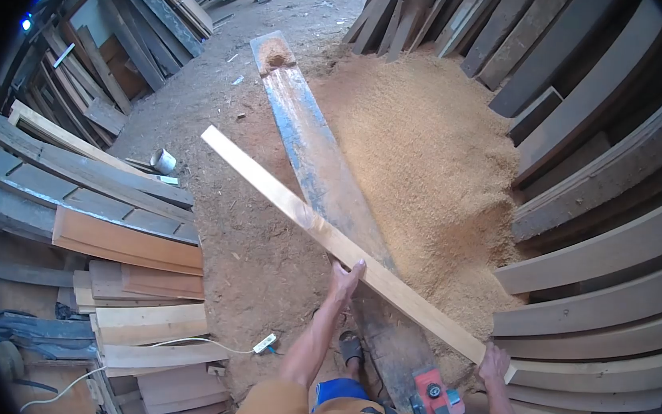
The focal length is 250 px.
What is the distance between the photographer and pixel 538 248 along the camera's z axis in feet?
2.25

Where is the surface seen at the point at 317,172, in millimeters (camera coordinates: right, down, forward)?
(-48, -120, 840)

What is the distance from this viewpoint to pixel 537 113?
0.59m

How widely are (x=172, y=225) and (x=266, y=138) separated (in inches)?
36.27

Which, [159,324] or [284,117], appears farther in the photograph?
[159,324]

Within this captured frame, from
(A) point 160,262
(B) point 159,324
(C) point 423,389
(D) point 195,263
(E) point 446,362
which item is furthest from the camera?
(D) point 195,263

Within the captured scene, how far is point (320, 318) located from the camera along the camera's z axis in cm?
50.7

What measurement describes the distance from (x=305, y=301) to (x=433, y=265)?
74.1 centimetres

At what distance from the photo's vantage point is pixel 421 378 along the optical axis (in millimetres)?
568

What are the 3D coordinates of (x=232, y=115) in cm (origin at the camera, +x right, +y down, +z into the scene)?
(-88.5, -82.2, 196.5)

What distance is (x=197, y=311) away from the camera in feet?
4.37

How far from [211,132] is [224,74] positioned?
193.5 centimetres

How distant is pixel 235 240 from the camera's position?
1507 mm

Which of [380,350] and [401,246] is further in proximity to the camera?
[401,246]

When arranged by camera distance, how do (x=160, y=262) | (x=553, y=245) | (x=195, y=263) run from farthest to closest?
(x=195, y=263) > (x=160, y=262) > (x=553, y=245)

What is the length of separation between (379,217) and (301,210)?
383 mm

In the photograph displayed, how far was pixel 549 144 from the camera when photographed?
56.0cm

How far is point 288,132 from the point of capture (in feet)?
2.97

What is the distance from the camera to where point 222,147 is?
78.4cm

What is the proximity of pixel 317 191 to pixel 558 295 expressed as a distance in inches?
39.90

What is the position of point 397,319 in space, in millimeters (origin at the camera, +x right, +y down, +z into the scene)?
(197, 337, 665)

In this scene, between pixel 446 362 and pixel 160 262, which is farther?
pixel 160 262

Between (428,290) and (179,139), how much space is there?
2311mm
